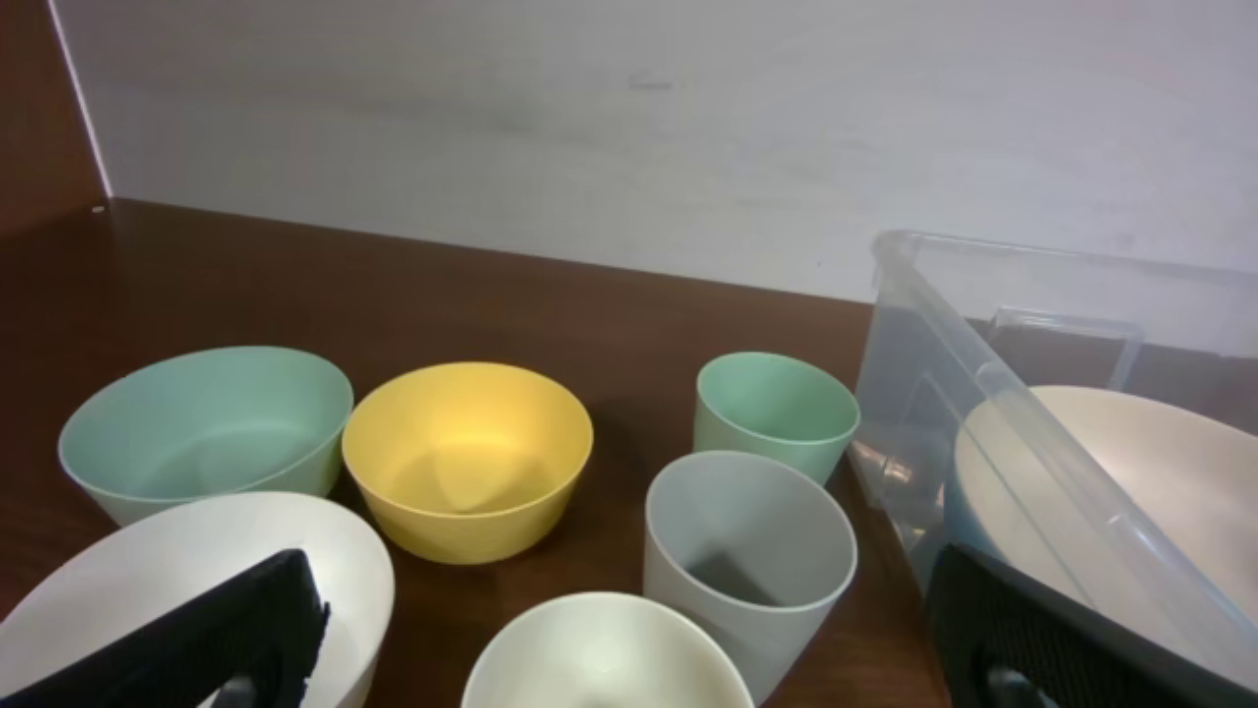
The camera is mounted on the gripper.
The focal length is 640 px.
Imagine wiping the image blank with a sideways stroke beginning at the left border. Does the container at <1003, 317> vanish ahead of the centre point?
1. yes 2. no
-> 2
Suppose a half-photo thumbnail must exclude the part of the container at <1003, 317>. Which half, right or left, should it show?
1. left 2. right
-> 1
